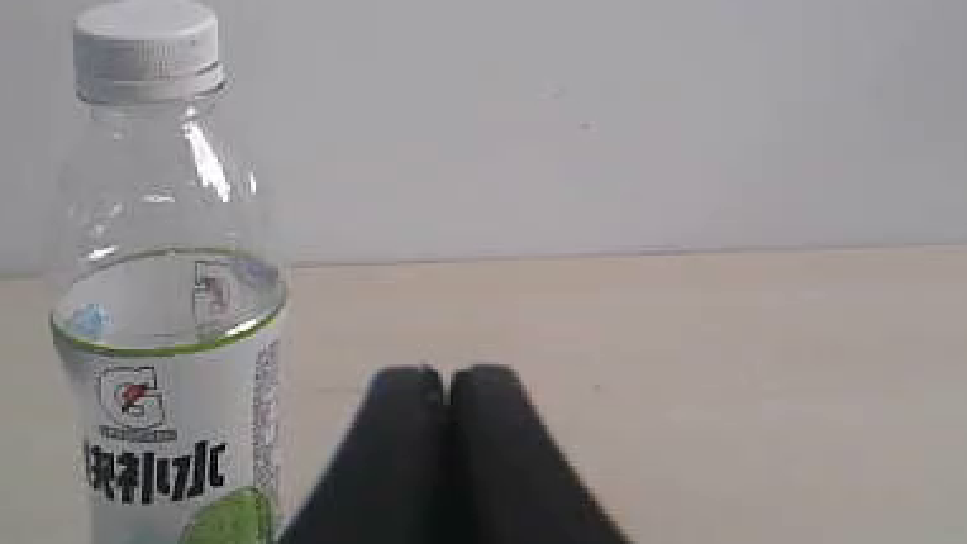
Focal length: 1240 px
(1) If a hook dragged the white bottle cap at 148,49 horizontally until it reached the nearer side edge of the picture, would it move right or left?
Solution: left
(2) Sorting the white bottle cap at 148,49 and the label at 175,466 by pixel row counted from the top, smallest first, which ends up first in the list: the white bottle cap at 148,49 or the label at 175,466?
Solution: the white bottle cap
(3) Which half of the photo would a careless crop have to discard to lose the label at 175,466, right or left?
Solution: left
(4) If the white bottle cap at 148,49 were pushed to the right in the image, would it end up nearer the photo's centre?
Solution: yes
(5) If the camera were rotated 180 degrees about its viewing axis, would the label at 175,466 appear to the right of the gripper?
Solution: yes
